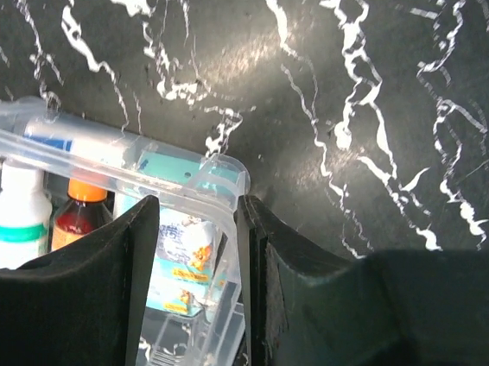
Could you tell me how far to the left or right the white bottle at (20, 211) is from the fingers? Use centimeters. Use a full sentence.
To be in line with the white bottle at (20, 211), the fingertips should slide 14.0 cm left.
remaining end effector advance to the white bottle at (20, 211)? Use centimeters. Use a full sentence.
Moving straight along its axis, the tool tip reaches the level of the white bottle at (20, 211) after 5.5 cm.
